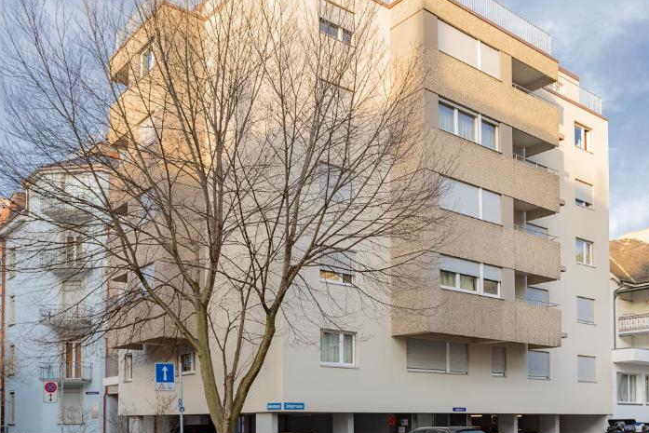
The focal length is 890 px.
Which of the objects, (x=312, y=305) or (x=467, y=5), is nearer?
(x=312, y=305)

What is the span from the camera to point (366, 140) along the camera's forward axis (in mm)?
25221

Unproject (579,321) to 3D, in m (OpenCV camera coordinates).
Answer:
(10.78, 4.44, 37.41)

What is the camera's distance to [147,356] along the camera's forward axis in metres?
31.9

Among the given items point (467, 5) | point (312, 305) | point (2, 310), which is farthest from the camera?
point (2, 310)

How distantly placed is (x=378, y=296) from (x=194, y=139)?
30.0 ft

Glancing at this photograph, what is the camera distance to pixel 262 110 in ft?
78.4

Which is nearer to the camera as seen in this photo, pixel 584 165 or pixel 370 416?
pixel 370 416

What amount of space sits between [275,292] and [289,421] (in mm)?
8982

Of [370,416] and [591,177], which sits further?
[591,177]

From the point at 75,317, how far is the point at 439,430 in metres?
10.8

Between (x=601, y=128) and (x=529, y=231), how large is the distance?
8.92 metres

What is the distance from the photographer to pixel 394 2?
29753mm

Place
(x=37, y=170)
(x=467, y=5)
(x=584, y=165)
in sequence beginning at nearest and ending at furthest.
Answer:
(x=37, y=170) → (x=467, y=5) → (x=584, y=165)

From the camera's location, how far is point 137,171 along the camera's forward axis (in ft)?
80.0

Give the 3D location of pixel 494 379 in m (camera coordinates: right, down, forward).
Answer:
(6.13, 5.86, 32.02)

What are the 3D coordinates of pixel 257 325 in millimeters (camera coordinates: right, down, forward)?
(-1975, 3210, 26404)

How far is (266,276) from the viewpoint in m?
23.1

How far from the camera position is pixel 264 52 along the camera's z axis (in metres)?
22.1

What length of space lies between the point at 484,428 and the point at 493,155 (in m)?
11.7

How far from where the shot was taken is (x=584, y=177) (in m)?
39.1

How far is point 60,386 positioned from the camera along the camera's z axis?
32.6 m

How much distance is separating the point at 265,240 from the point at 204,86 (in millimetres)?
4376
